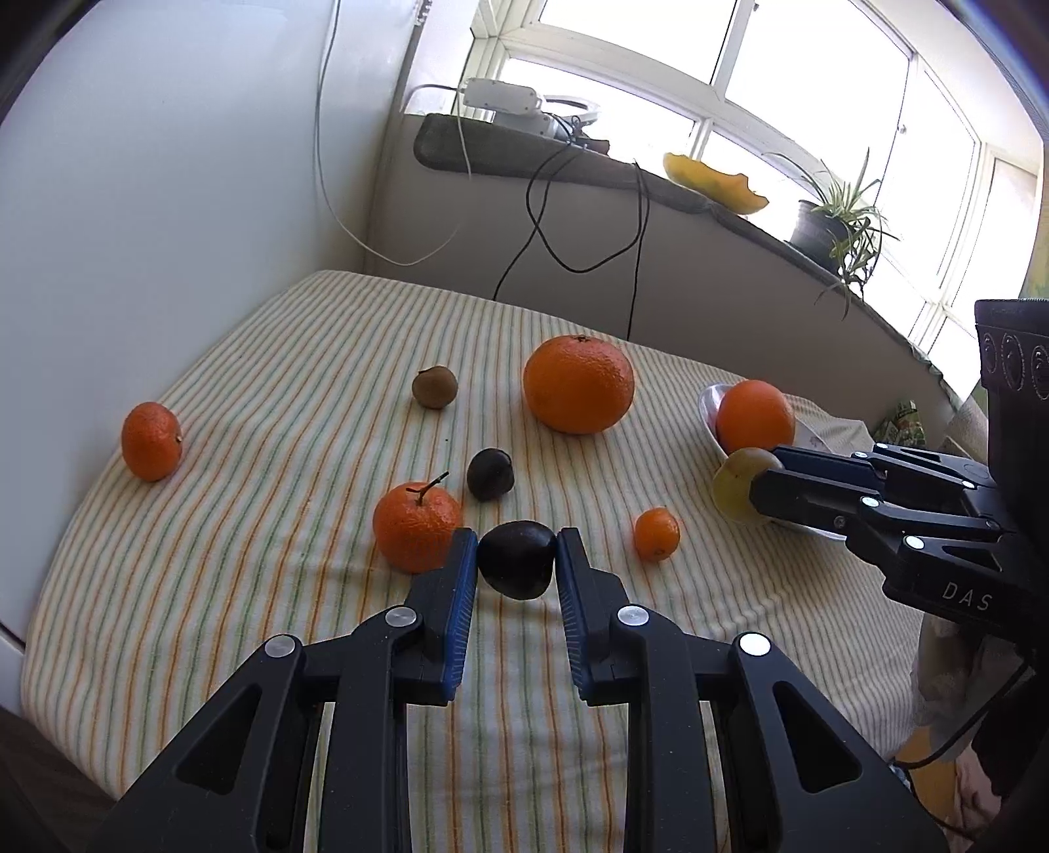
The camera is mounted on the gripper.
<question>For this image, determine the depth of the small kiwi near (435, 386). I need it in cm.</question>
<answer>about 23.3 centimeters</answer>
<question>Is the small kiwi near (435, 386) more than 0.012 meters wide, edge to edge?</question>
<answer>yes</answer>
